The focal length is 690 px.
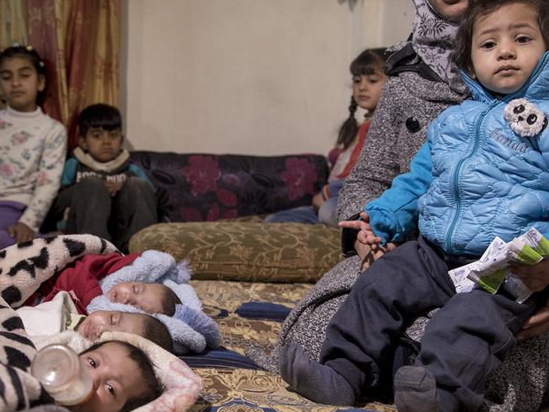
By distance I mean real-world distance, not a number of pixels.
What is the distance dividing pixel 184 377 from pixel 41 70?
262 cm

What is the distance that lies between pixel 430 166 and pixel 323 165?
2.14 m

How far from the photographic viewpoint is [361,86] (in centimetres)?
358

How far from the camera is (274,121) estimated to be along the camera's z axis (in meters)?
4.26

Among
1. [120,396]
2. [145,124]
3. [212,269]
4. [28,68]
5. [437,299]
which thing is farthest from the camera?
[145,124]

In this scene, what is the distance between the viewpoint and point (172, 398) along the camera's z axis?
51.9 inches

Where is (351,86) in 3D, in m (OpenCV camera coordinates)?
(0.47, -0.73, 4.23)

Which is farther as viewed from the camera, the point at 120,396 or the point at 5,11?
the point at 5,11

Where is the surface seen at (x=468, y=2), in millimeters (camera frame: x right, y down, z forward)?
(479, -503, 1726)

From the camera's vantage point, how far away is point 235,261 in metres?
2.61

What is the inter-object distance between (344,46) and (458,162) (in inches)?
111

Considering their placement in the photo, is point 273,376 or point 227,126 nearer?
point 273,376

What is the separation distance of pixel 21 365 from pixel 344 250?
0.97 meters

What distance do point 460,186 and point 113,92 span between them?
2.65 metres

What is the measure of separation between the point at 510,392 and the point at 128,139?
10.2 feet

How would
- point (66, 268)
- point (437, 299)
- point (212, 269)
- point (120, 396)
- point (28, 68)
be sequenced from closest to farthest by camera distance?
1. point (120, 396)
2. point (437, 299)
3. point (66, 268)
4. point (212, 269)
5. point (28, 68)

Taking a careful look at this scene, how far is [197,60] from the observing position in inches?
163

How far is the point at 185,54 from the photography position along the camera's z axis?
4124 mm

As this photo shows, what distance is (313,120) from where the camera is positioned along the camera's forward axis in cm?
428

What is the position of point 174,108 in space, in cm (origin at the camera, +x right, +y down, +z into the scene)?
(-61, -59, 417)

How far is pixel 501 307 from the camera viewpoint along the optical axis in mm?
1442

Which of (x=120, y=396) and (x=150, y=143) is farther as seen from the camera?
(x=150, y=143)

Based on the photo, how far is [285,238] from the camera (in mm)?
2709
